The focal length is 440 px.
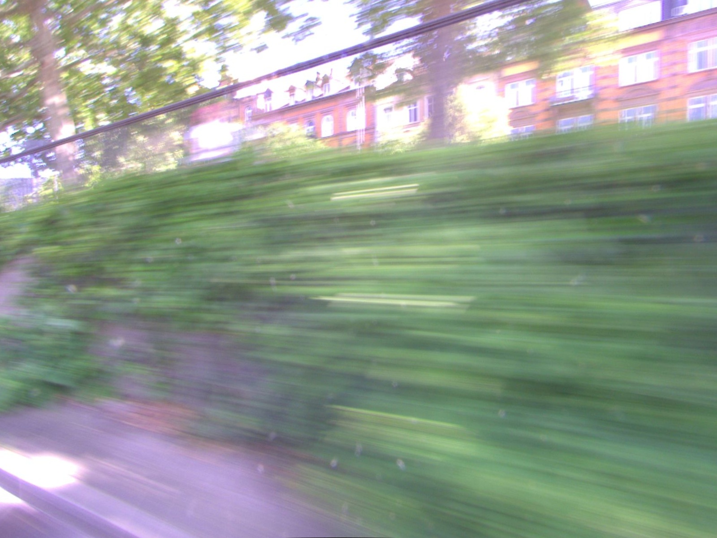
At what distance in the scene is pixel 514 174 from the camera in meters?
2.43

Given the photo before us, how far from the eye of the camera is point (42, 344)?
427cm

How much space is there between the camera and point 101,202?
3.86 meters

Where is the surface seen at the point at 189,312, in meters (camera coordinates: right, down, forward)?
(-1.34, 0.33, 3.42)

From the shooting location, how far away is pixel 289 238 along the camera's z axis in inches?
112

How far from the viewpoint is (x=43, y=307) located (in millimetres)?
4480

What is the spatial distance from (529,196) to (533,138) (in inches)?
29.1

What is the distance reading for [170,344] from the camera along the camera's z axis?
3.42m

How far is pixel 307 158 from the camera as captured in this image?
323 centimetres

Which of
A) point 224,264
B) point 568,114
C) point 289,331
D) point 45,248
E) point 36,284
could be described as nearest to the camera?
point 568,114

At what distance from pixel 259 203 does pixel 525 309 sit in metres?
1.99

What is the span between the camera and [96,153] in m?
5.02

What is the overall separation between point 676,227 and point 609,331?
1.60 ft

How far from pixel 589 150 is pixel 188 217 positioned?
9.06ft

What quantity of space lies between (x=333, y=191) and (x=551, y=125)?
4.00 feet

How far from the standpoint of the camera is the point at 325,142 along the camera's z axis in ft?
8.61

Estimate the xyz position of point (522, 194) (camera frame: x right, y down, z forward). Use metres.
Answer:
(0.87, -0.38, 2.40)

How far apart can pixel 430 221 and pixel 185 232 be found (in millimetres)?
1805

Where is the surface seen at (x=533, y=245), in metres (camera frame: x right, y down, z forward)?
(0.82, -0.11, 2.12)

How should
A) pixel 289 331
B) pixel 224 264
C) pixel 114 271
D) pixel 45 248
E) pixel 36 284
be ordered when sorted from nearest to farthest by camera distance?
pixel 289 331 → pixel 224 264 → pixel 114 271 → pixel 45 248 → pixel 36 284

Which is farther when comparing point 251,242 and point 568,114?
point 251,242

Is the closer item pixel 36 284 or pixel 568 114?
pixel 568 114

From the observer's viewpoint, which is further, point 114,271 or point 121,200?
point 114,271
